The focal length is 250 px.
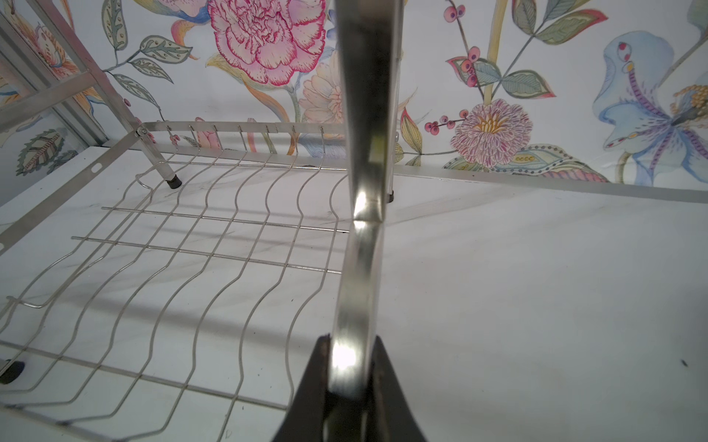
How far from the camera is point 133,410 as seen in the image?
0.613 feet

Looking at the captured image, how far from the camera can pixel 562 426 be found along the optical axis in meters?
0.161

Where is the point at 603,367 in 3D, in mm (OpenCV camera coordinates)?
(187, 107, 178)

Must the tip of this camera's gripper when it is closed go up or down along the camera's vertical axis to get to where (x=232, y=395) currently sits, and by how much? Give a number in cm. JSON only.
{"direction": "down", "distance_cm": 8.1}

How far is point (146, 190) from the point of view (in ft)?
1.194

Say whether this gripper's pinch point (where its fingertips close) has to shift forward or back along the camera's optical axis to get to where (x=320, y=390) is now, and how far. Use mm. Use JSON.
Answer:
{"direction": "back", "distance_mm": 33}

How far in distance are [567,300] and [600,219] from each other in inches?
4.40

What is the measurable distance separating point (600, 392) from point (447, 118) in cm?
28.0

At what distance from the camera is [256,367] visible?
198 millimetres

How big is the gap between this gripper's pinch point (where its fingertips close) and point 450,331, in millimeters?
147

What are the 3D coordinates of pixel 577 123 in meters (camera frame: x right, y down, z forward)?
(0.277, -0.096, 0.293)

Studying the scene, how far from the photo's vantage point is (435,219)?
27.9 centimetres

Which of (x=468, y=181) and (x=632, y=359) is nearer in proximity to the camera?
(x=632, y=359)

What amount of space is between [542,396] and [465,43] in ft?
1.005

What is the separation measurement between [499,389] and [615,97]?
31.1 cm

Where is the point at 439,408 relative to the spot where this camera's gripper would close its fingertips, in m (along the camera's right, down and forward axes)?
(0.067, 0.079, 0.078)

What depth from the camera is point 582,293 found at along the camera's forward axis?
0.697ft

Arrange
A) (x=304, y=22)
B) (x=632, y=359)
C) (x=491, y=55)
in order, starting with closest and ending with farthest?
(x=632, y=359), (x=491, y=55), (x=304, y=22)

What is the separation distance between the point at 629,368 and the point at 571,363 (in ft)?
0.121

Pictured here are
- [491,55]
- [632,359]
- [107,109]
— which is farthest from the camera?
[107,109]

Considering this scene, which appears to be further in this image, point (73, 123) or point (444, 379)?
point (73, 123)

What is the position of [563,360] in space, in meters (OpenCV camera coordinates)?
(0.162, 0.105, 0.183)

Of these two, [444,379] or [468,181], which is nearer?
[444,379]

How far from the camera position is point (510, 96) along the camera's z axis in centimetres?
29.1

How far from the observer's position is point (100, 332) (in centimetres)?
22.7

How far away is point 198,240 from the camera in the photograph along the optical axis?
11.07 inches

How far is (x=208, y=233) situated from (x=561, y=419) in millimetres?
342
